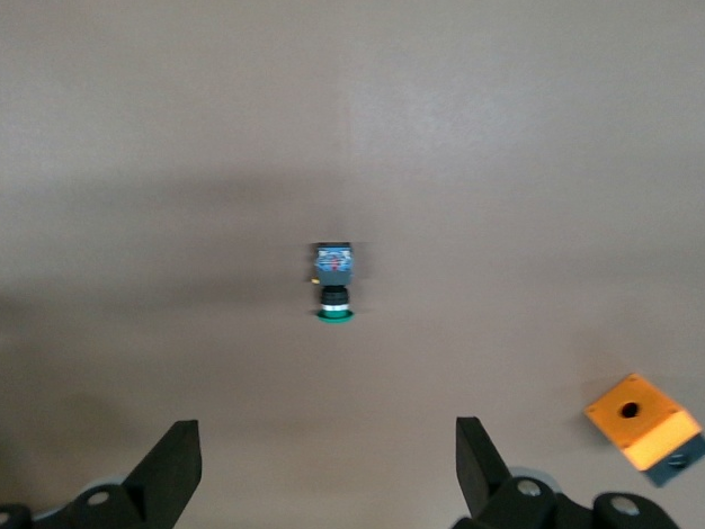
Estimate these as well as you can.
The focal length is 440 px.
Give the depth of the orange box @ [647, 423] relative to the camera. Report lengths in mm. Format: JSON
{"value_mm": 439}

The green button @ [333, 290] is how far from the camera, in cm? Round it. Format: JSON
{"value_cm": 44}

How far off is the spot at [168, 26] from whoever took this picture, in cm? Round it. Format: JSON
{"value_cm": 39}

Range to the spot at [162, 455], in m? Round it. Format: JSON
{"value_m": 0.12}

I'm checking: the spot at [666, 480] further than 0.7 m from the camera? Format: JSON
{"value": false}

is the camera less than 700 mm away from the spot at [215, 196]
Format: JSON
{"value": true}

